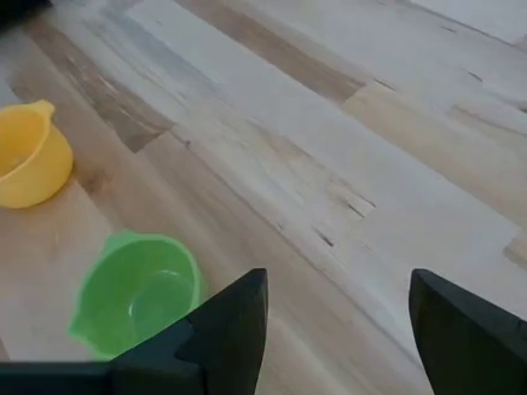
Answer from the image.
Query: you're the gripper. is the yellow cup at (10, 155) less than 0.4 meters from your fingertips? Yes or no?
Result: yes
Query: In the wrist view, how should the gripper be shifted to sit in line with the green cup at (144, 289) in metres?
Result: 0.104 left and 0.062 down
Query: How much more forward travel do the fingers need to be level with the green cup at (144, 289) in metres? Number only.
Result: 0.104
